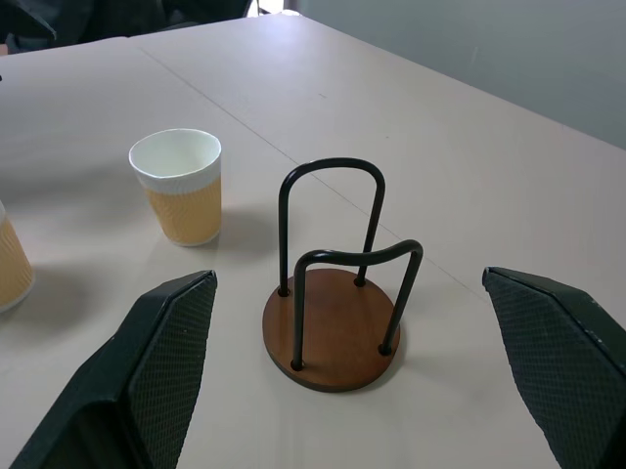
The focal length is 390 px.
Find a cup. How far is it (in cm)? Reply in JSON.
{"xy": [174, 161], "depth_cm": 33.9}
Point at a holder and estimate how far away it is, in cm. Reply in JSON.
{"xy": [344, 351], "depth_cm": 27.8}
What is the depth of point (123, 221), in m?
0.367
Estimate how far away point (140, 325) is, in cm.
6.9
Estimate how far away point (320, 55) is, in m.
0.742
